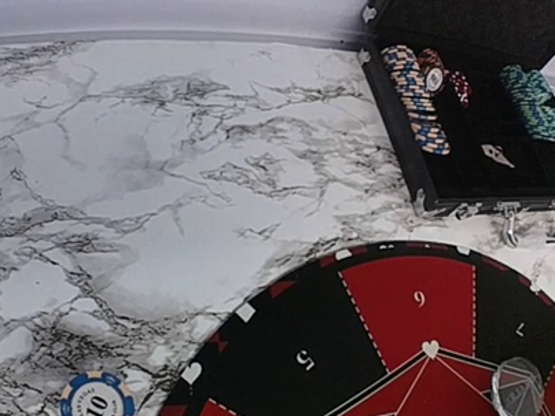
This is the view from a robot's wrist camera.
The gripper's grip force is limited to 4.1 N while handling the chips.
Determine the distance from the round red-and-black mat at (370, 321) to the surface at (143, 372). Tell me briefly. -> ~17.3cm
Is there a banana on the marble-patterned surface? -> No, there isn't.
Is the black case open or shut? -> The black case is open, with chips visible inside.
How far is the round red-and-black mat at (370, 321) from where the picture was taken? Answer in a sentence. -> It's 34.7cm away.
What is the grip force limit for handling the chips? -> 4.1 N
How far does the camera sit from the open black case at (493, 61)? Tell me briefly. -> Maybe 53.5cm.
What's the distance to the surface at (511, 243) from the camera position? Answer in a sentence. -> I'd say 43.3cm.
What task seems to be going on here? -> Poker chips seem to be being moved between a case and a round game board.
